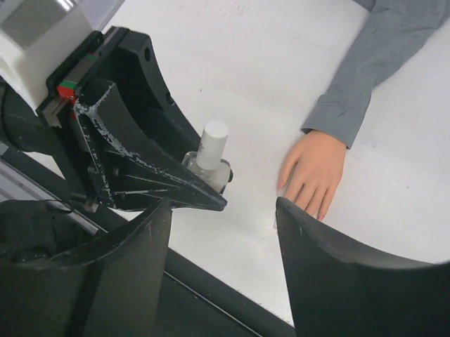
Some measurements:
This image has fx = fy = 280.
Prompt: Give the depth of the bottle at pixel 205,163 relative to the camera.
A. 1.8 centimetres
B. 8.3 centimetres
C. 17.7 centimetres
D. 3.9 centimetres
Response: C

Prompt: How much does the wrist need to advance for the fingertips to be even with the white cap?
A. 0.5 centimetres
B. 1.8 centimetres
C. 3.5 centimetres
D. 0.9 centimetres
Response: C

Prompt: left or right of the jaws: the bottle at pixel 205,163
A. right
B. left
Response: B

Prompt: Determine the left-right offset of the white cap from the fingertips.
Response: 0.5 centimetres left.

